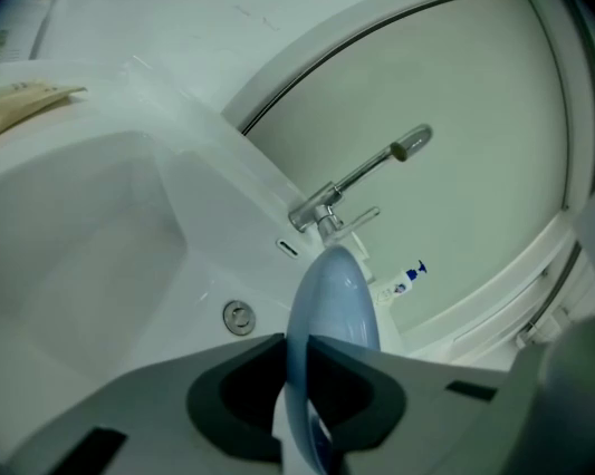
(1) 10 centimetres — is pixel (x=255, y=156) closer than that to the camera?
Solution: No
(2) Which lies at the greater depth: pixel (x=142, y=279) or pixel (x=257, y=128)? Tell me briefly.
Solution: pixel (x=257, y=128)
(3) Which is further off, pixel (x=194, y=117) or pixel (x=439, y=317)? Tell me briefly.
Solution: I'd go with pixel (x=439, y=317).
